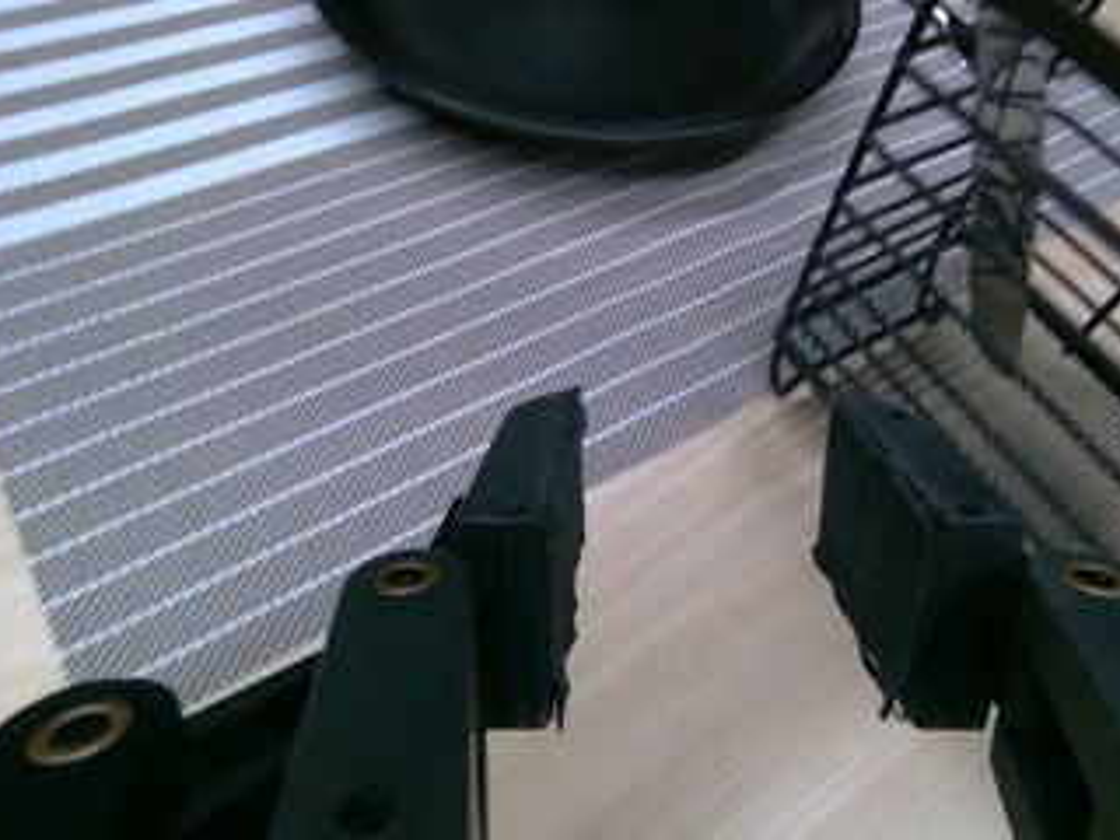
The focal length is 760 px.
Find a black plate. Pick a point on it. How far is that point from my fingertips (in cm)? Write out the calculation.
Where the fingertips would meet: at (708, 470), depth ≈ 11.4 cm
Black plate: at (575, 71), depth ≈ 28.1 cm
Forward = object depth - fingertip depth = 28.1 - 11.4 = 16.7 cm
Right of the fingertips ≈ -3.5 cm
Down from the fingertips ≈ -13.7 cm
Total distance = √(forward² + right² + down²) = √(16.7² + (-3.5)² + (-13.7)²) = 21.9 cm
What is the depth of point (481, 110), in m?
0.235
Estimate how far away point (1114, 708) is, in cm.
5.5
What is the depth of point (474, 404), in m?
0.214
